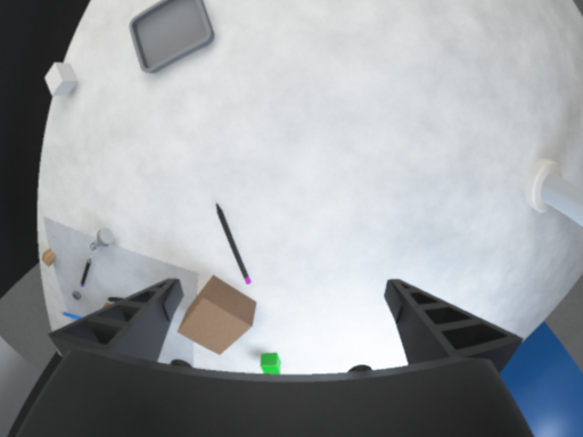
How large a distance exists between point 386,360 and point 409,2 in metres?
0.606

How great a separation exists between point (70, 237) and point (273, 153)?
0.401 meters

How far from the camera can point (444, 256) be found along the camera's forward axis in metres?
0.348

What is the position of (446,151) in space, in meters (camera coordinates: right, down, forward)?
(0.199, -0.089, 0.285)

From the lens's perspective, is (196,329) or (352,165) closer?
(352,165)

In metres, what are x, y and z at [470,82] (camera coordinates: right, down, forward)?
(0.227, -0.180, 0.244)

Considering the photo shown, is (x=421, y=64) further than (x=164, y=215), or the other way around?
(x=164, y=215)

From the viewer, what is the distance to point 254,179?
309 millimetres

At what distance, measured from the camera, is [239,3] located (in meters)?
0.222

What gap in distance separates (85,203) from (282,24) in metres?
0.380

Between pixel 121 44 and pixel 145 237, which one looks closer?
pixel 121 44

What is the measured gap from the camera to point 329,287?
0.373 meters

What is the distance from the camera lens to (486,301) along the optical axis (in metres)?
0.389

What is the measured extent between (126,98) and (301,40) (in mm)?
227

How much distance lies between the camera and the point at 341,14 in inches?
8.88

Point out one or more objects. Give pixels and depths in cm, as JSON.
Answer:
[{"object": "box", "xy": [218, 316], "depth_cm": 33.1}, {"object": "pen", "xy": [232, 244], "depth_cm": 33.7}, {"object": "cube", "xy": [270, 363], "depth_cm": 41.6}, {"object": "block", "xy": [60, 79], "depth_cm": 21.4}, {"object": "bolt", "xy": [103, 238], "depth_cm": 32.0}, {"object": "tray", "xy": [171, 30], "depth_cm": 22.9}]

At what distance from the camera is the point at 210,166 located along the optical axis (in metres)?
0.303

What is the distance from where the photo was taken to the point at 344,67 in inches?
9.95
